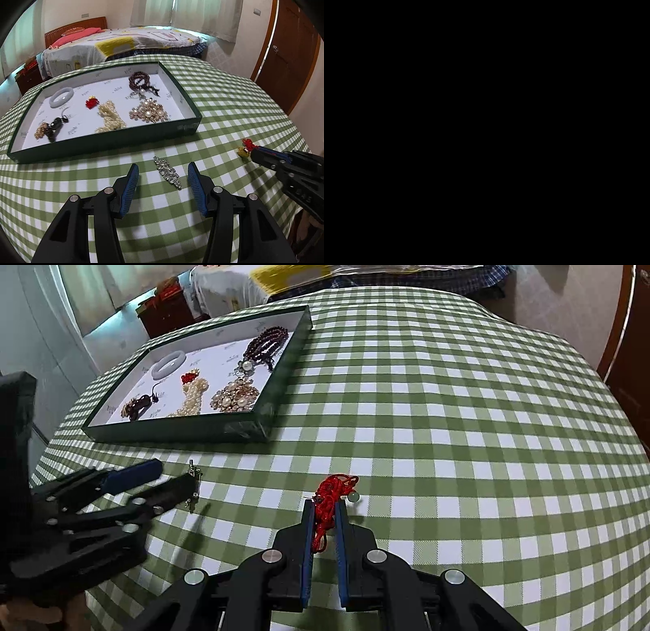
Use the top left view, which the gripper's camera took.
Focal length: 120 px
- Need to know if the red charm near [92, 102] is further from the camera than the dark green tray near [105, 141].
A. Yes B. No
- A.
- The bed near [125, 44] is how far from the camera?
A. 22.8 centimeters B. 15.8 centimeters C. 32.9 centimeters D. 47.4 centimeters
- D.
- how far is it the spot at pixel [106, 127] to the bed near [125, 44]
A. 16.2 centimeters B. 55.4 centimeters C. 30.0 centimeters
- B.
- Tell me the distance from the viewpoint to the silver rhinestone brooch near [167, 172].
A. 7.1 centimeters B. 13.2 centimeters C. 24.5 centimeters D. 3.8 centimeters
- B.
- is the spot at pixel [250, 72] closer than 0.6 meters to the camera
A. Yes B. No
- B.
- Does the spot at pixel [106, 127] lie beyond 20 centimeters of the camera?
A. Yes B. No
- B.
